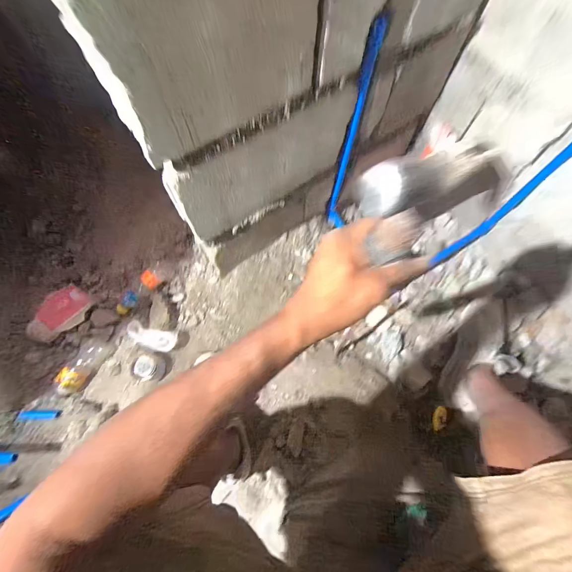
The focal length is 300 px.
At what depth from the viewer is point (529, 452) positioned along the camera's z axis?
0.47 metres

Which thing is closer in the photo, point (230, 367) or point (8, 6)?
point (230, 367)

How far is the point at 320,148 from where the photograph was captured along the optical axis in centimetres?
61.6

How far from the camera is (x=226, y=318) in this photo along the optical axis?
821 mm

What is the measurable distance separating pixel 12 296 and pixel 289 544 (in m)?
0.94

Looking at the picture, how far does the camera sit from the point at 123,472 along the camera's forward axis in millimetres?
206

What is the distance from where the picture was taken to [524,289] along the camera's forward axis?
0.83 meters

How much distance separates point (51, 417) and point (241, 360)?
2.690ft

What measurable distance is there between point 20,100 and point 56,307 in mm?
539

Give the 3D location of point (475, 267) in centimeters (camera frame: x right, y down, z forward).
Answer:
(55.7, -5.3, 87.1)

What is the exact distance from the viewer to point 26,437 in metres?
0.74

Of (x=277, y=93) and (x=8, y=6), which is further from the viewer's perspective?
(x=8, y=6)

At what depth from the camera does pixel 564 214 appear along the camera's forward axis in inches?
27.26

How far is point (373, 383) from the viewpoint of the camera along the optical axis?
73.1 cm

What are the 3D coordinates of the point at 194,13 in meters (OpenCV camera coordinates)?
(-0.094, -0.278, 0.302)

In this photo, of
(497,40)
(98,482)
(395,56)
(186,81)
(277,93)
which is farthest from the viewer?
(497,40)

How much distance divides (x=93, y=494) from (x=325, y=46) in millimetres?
572

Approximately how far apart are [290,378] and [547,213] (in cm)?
75.0

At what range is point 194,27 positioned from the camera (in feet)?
1.02

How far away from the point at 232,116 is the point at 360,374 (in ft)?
2.05

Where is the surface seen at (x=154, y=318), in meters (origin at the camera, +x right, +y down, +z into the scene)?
(-0.363, 0.088, 0.814)

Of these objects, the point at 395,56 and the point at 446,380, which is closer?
the point at 395,56

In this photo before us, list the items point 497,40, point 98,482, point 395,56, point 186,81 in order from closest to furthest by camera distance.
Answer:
point 98,482 < point 186,81 < point 395,56 < point 497,40
